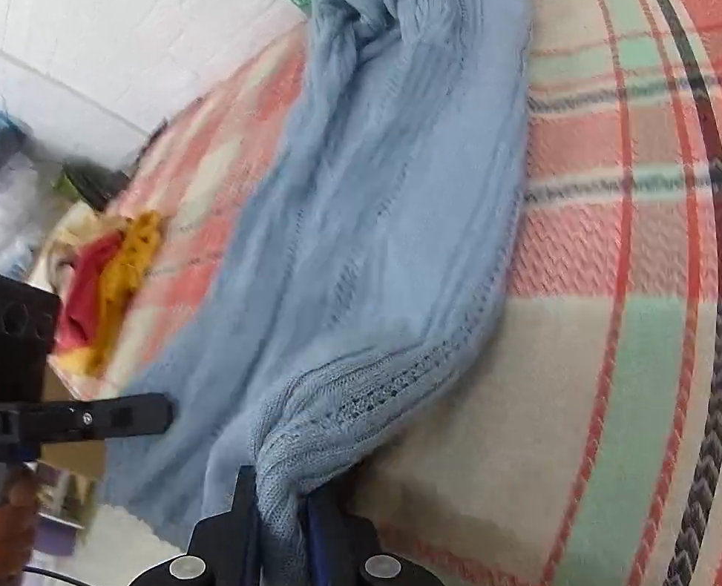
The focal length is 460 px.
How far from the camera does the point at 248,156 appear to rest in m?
0.393

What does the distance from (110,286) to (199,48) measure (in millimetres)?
507

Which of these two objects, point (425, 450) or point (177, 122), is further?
point (177, 122)

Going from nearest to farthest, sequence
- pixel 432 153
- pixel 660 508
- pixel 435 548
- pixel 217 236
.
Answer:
pixel 660 508 < pixel 435 548 < pixel 432 153 < pixel 217 236

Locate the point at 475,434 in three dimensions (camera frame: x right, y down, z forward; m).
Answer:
(0.032, 0.037, 0.118)

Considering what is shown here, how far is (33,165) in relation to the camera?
114.6 centimetres

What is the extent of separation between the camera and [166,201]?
53.5 cm

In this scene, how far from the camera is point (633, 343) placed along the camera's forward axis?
0.329 ft

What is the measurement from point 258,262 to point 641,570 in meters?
0.198

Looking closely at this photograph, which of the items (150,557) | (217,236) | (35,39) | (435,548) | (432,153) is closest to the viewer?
(435,548)

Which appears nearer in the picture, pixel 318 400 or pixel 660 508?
pixel 660 508

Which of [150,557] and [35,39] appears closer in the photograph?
[35,39]

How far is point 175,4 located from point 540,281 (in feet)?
2.502

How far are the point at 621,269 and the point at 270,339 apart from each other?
13.6 cm

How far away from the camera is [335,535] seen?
83 millimetres

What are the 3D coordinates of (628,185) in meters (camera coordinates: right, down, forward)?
(0.083, -0.035, 0.122)

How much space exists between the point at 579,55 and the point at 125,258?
18.20 inches

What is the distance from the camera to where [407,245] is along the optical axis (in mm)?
154

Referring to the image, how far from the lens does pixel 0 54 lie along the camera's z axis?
2.471 ft

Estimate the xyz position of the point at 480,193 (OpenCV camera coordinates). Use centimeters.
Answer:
(3.9, -3.2, 14.4)

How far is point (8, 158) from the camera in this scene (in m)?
1.082

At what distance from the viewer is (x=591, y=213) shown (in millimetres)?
128

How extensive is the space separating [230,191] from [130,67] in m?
0.655
